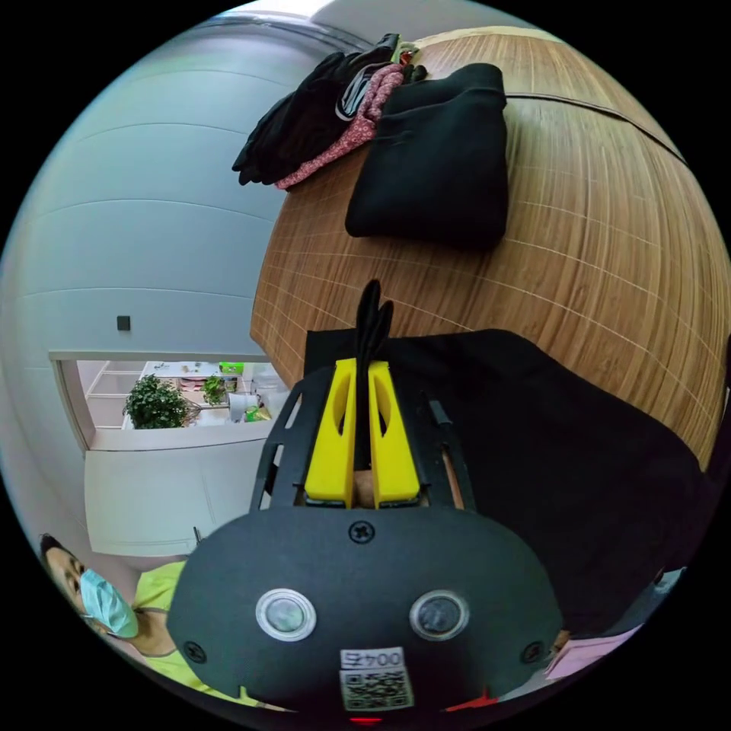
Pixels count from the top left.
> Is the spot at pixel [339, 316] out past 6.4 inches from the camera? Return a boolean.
true
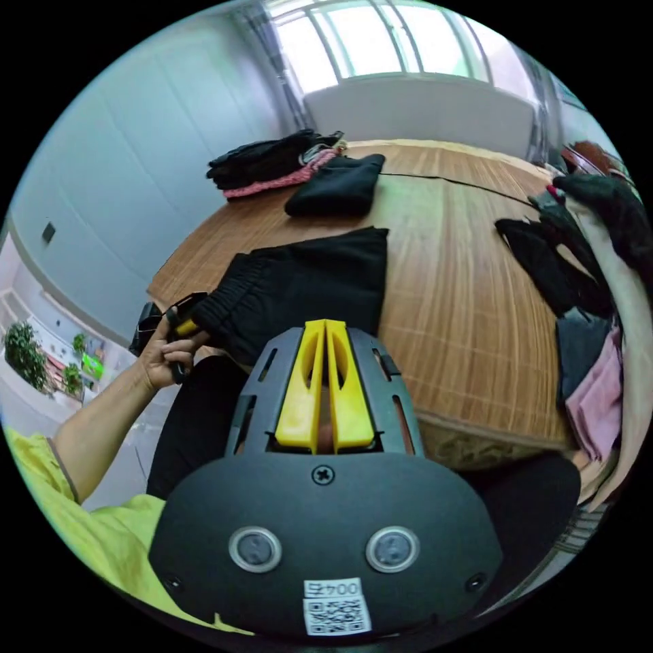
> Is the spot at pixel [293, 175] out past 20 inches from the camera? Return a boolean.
true
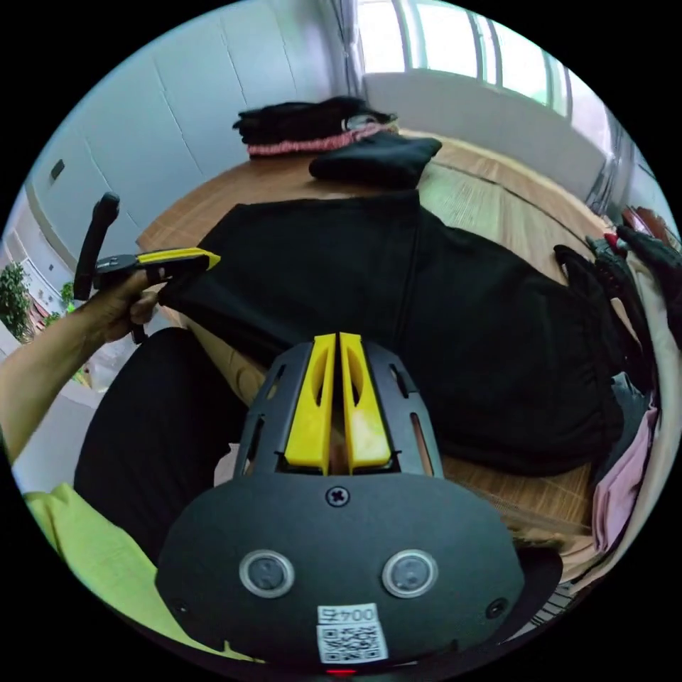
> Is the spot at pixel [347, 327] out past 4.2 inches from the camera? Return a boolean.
true
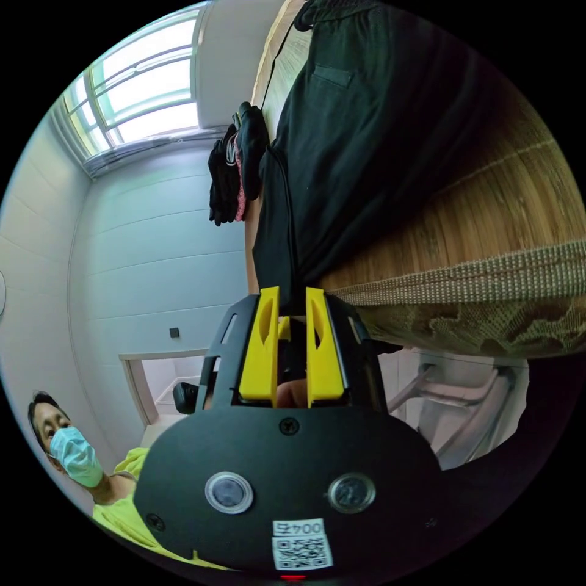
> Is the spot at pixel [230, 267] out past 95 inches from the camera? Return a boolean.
false
